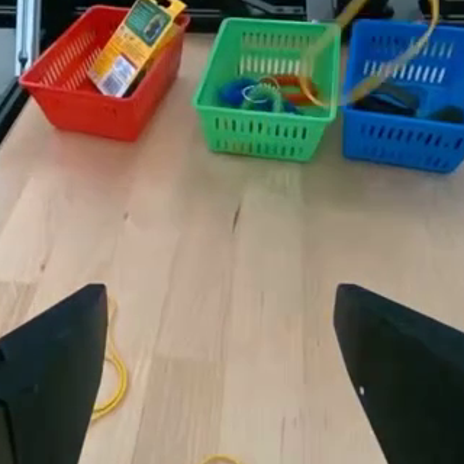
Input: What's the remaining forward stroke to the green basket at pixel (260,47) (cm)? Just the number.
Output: 41.4
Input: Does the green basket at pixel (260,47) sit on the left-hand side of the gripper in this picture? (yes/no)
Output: no
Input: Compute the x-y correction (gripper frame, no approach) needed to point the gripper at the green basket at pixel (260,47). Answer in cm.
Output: right by 6.7, up by 5.7
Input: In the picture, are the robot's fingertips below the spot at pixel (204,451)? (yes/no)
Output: no
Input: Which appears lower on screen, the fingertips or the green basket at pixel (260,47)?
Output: the fingertips
